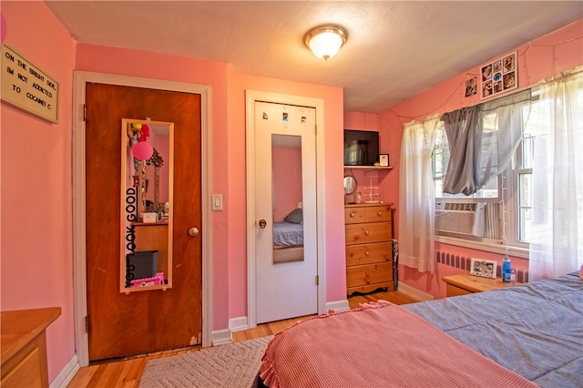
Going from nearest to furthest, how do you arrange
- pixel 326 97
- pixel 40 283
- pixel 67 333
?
1. pixel 40 283
2. pixel 67 333
3. pixel 326 97

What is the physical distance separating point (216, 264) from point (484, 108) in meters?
2.67

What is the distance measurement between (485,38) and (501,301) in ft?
5.98

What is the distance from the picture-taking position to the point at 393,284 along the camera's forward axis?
10.3ft

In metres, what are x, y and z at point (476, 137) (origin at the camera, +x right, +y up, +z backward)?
(1.65, 0.50, -2.21)

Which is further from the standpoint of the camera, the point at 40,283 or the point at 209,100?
the point at 209,100

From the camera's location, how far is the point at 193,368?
174 cm

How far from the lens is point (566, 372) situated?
2.40 ft

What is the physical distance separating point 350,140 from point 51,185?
2.94 m

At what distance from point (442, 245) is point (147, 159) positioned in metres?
2.92

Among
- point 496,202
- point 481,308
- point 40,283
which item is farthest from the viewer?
point 496,202

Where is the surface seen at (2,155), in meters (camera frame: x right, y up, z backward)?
(-1.33, 0.18, -1.14)

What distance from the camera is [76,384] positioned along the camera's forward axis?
5.29 feet

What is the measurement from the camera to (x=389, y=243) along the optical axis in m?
3.11

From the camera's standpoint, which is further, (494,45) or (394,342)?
(494,45)

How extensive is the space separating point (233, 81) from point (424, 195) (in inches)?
90.3

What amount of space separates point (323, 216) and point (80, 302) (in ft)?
6.81

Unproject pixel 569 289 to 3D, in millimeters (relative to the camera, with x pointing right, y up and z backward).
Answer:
(1483, -507, -1320)

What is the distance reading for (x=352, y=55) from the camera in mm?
2016

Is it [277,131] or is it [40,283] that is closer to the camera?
[40,283]

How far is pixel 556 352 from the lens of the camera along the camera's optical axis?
828 millimetres

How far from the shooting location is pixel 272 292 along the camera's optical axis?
7.90 feet

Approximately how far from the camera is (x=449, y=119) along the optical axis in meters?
2.45
